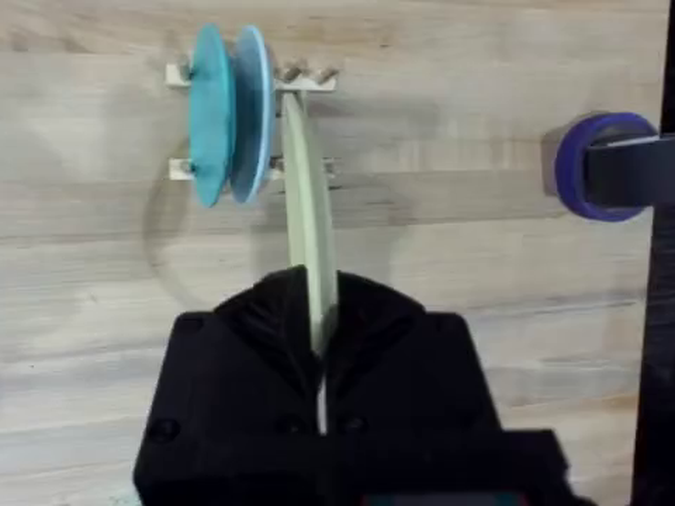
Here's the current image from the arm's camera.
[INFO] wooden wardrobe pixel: not visible
